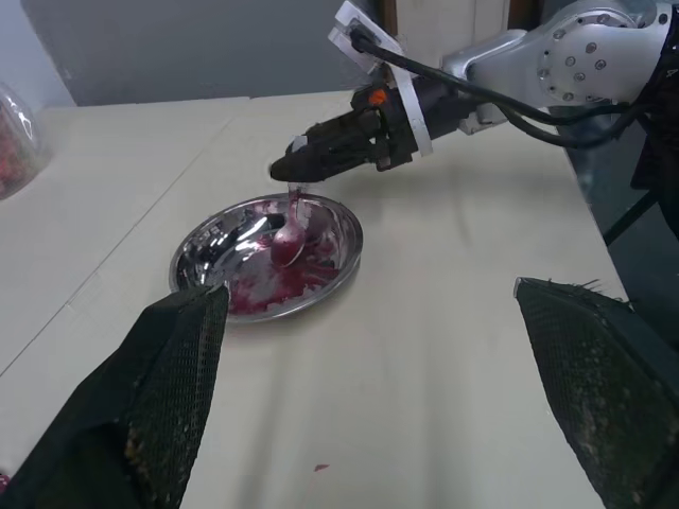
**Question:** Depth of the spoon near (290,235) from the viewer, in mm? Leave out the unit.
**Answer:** 324

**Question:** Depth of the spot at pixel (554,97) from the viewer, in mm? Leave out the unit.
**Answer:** 269

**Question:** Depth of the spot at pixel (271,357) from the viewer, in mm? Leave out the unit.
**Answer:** 254

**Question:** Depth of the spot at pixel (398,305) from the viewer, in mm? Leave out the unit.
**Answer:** 273

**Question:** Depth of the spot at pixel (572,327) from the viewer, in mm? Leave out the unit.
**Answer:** 79

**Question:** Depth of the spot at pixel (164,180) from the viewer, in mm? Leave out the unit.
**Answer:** 457

